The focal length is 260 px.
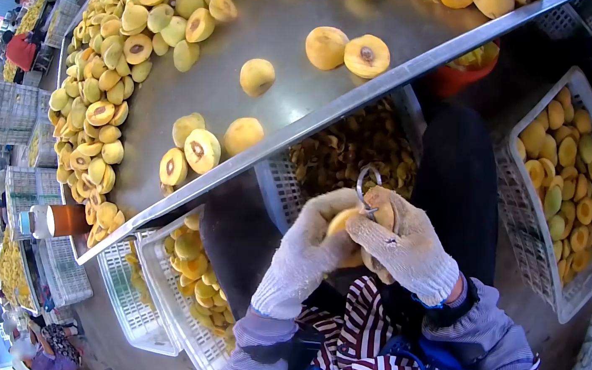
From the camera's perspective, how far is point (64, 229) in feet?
1.80

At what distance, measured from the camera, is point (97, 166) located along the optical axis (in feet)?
1.64

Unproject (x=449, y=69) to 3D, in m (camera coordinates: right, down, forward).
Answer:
(0.338, -0.239, 0.447)

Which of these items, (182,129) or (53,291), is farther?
(53,291)

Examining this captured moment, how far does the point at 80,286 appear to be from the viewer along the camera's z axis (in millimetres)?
1262

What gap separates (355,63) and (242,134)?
0.20 metres

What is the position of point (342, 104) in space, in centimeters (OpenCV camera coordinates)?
(5.7, -9.6, 30.0)

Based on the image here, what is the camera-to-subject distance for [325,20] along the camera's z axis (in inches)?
13.82

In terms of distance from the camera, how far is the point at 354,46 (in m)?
0.30

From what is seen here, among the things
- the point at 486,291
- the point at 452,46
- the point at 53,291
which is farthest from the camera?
the point at 53,291

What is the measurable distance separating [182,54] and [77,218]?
625 millimetres

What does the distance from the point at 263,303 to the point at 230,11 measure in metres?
0.48

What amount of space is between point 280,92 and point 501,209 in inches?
26.87

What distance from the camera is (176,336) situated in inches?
26.38

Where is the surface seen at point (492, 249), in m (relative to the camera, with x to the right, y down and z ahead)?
(0.264, 0.090, 0.263)

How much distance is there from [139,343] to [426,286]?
1059 mm

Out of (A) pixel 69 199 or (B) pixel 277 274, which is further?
(A) pixel 69 199

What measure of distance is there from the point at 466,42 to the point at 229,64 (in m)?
0.39

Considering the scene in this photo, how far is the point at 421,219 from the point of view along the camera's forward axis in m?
0.21

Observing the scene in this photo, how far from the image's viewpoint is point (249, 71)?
37.1cm

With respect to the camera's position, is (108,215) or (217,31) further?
(108,215)

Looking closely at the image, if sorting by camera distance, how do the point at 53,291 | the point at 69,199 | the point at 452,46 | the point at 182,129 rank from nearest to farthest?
the point at 452,46, the point at 182,129, the point at 69,199, the point at 53,291

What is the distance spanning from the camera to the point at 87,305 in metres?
1.43
